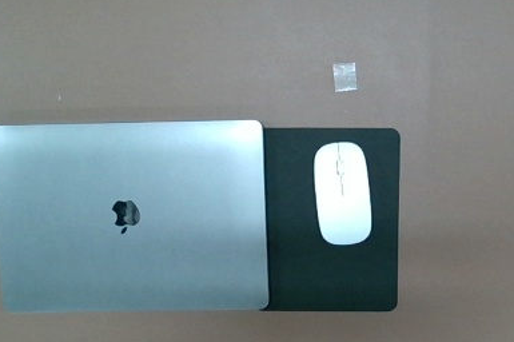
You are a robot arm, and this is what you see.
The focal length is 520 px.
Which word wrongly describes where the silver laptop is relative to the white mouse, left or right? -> right
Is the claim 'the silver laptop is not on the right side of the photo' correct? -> yes
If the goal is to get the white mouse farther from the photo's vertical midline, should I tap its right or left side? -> left
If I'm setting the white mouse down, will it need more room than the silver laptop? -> no
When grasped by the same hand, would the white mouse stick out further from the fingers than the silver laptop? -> no
